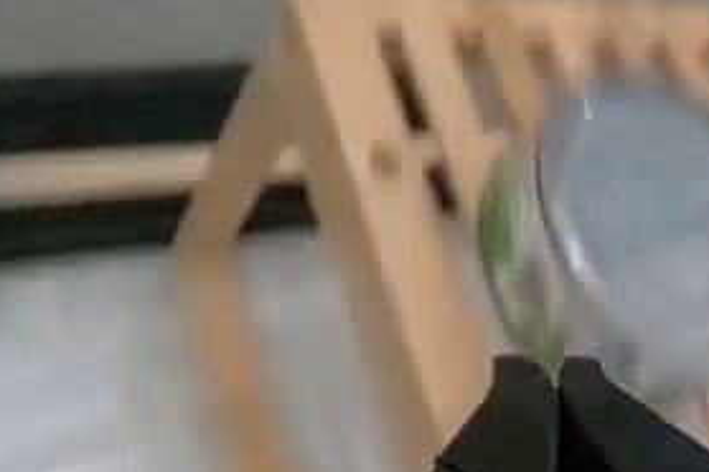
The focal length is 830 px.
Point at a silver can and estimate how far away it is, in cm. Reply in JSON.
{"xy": [641, 237], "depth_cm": 19.9}
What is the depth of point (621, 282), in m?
0.190
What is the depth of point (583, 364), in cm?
10.5
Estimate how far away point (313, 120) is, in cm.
20.7
